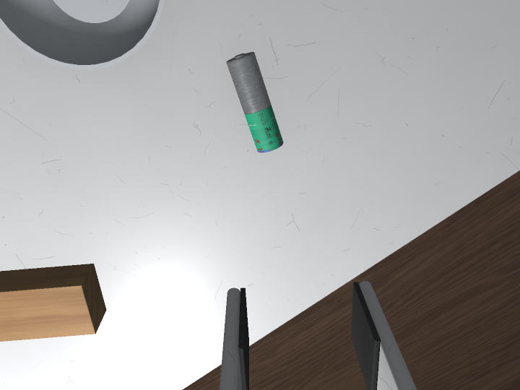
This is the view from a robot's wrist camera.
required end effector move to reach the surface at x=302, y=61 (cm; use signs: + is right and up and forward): (2.4, 4.7, 22.8)
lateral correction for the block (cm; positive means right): -18.0
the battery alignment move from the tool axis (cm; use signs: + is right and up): (-1.1, 2.2)
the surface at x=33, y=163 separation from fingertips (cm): 29.6
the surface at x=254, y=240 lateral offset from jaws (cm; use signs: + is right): -1.2
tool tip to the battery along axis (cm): 20.7
